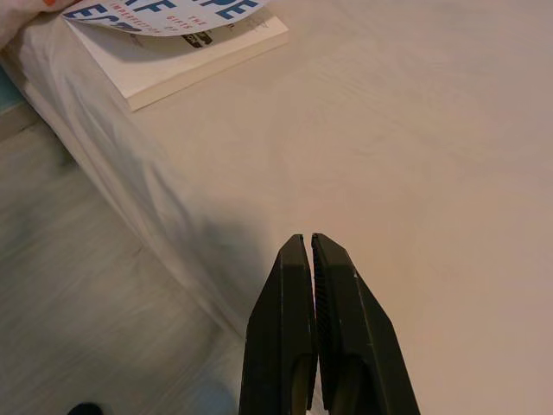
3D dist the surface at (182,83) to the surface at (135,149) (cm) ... 8.5
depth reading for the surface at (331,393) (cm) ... 7.2
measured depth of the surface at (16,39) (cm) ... 38.8
